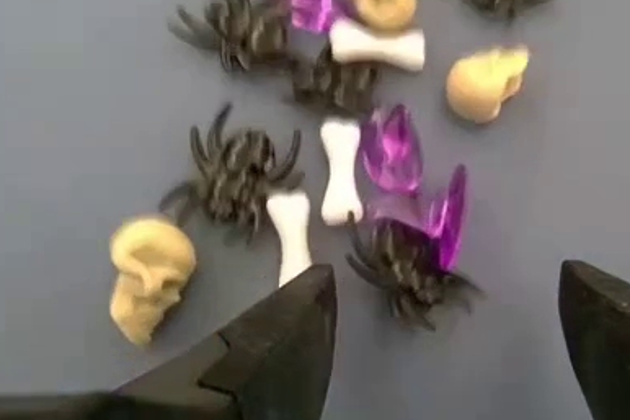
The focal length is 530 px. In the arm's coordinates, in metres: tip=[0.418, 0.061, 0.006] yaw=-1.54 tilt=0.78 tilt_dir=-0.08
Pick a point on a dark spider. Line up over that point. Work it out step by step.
Dark spider: pixel (405, 263)
Where the gripper would land: (438, 308)
Gap right in the picture ~ -0.008 m
Gap up in the picture ~ 0.009 m
Picture right, in the arm's axes = (cos(yaw), sin(yaw)) = (cos(-1.54), sin(-1.54)) = (0.031, -1.000)
Picture up, in the arm's axes = (-sin(yaw), cos(yaw)) = (1.000, 0.031)
Move = gap right * picture right + gap up * picture up = -0.008 * (0.031, -1.000) + 0.009 * (1.000, 0.031) = (0.009, 0.008) m
Goal = tip + move = (0.418, 0.061) + (0.009, 0.008) = (0.427, 0.069) m
Length of the move = sqrt(0.009**2 + 0.008**2) = 0.012 m
Lined up before moving (within 0.02 m)? 0.012 < 0.02, so yes
